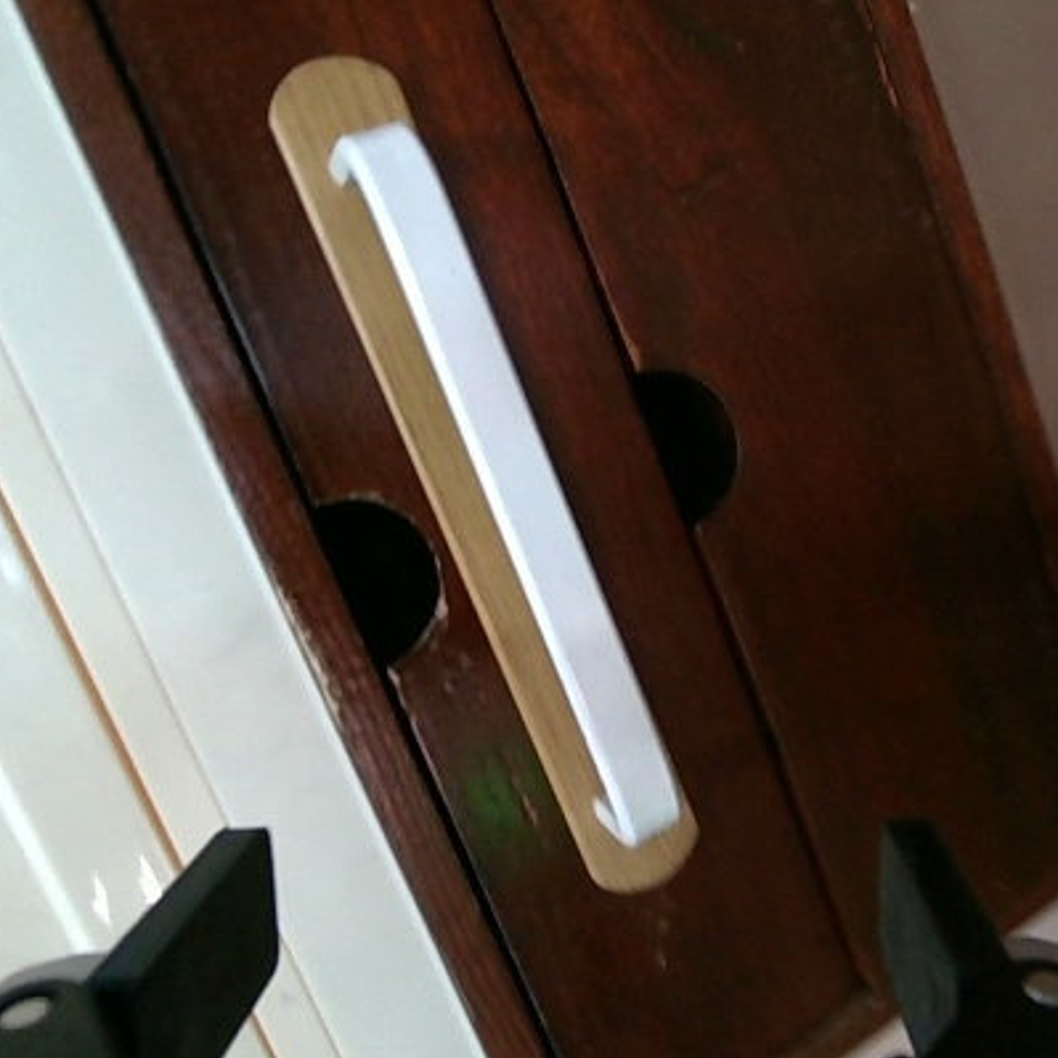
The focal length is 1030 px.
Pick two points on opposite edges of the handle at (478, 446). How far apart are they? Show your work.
True size ≈ 20.5 cm
Opposite edges: (317, 62), (660, 879)
Size in pixels = √((660 - 317)² + (879 - 62)²) = 886 px
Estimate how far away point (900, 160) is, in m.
0.27
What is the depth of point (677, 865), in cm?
25.7
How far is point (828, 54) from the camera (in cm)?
26.3
